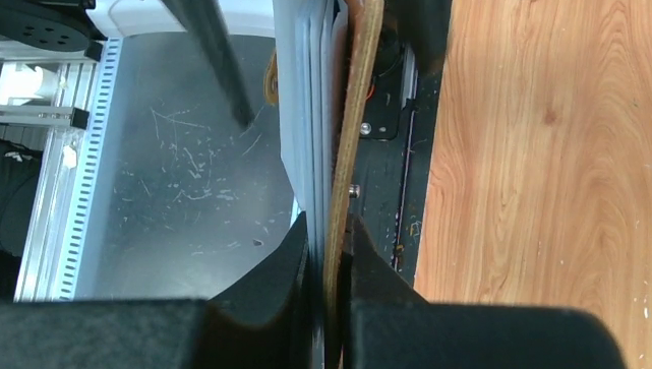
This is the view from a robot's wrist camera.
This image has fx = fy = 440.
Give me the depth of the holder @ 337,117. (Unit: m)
Approx. 0.097 m.

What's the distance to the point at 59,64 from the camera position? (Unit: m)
Approx. 0.726 m.

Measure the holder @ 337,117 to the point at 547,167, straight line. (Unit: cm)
Approx. 39.1 cm.

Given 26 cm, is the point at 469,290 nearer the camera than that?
No.

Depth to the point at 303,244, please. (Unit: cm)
Approx. 10.9 cm.

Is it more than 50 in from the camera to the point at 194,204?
No.

